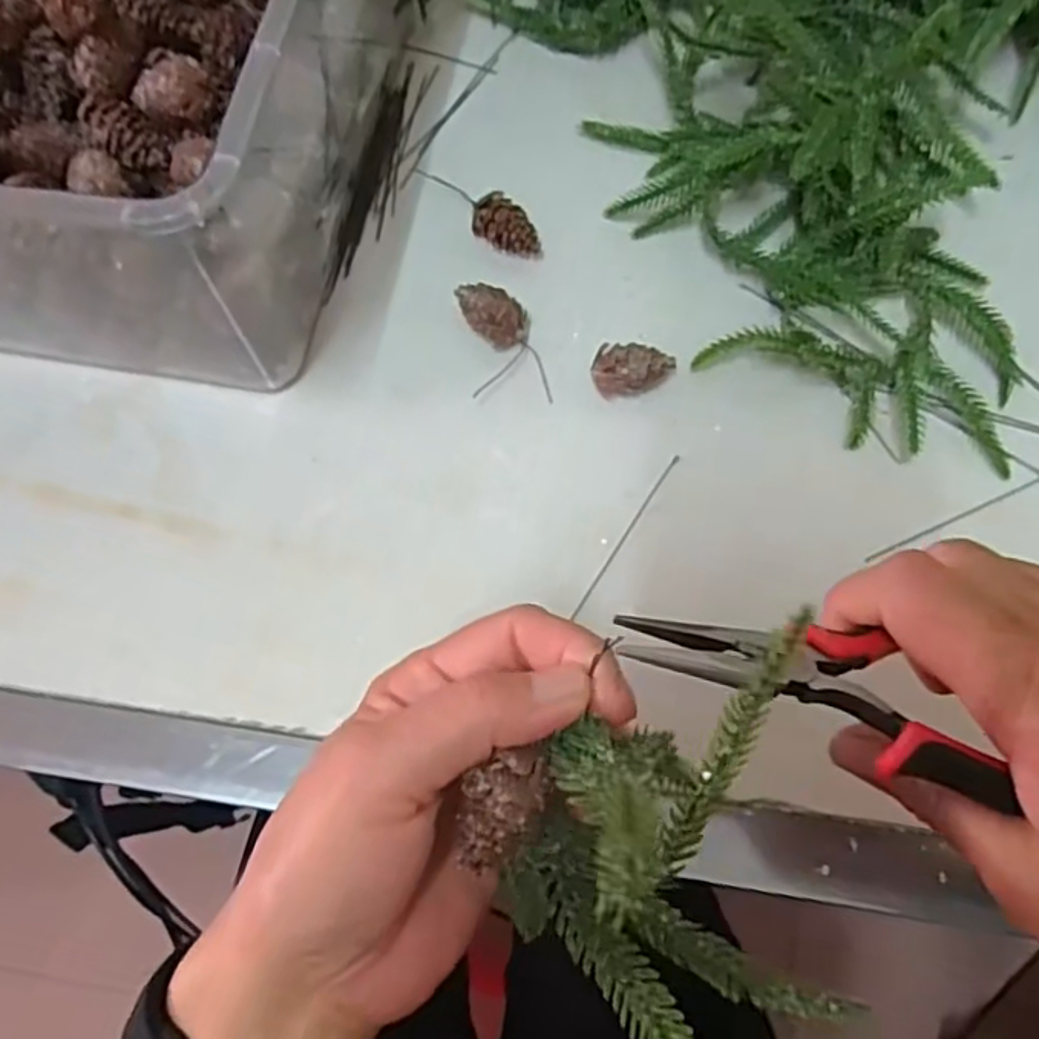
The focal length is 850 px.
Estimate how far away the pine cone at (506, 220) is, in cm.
40.5
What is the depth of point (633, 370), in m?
0.363
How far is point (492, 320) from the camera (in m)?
0.377
